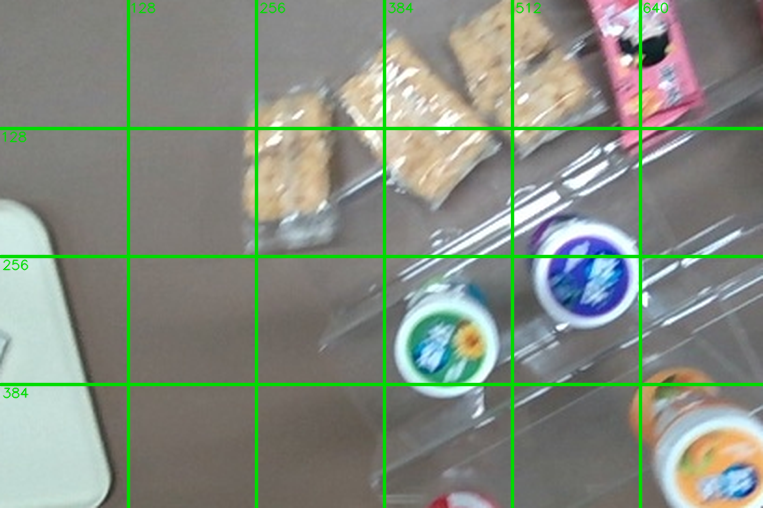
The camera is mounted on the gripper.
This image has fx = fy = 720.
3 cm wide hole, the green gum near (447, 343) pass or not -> no
